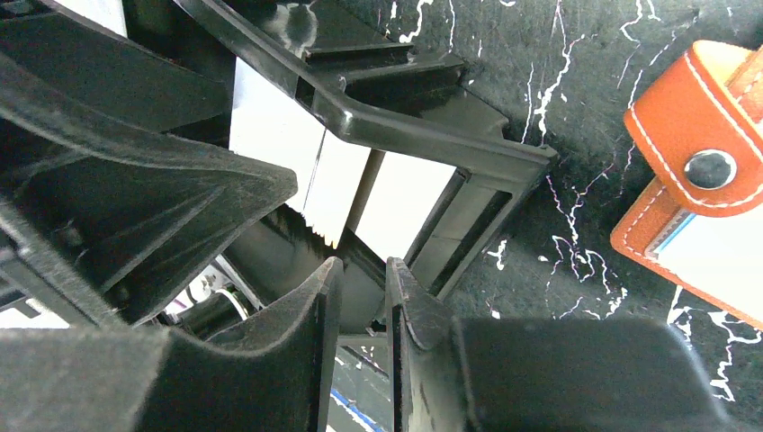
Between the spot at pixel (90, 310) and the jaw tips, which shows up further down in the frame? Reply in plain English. In the frame, the spot at pixel (90, 310) appears further down.
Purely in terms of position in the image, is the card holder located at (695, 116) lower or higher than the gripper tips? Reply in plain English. The card holder located at (695, 116) is higher in the image.
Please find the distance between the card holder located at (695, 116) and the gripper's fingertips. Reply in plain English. About 109 mm from the card holder.
